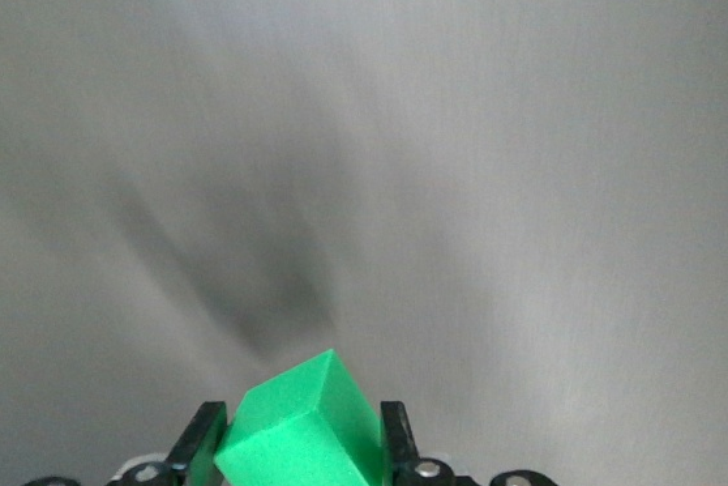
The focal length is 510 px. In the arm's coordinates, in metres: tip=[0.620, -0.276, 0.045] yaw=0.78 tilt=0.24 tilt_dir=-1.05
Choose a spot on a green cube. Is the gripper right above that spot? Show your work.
Green cube: pixel (298, 455)
Going straight down, the gripper lands at: (303, 450)
Gap right in the image ≈ 0.002 m
Gap up in the image ≈ 0.018 m
Image right, in the arm's axes = (cos(yaw), sin(yaw)) = (cos(0.78), sin(0.78)) = (0.711, 0.703)
Image up, in the arm's axes = (-sin(yaw), cos(yaw)) = (-0.703, 0.711)
Move = gap right × image right + gap up × image up = 0.002 × (0.711, 0.703) + 0.018 × (-0.703, 0.711) = (-0.011, 0.014) m
New position = tip + move = (0.620, -0.276) + (-0.011, 0.014) = (0.609, -0.262) m
Distance to move = √((-0.011)² + 0.014²) = 0.018 m
Lined up (within 0.02 m)? 0.018 < 0.02, so yes
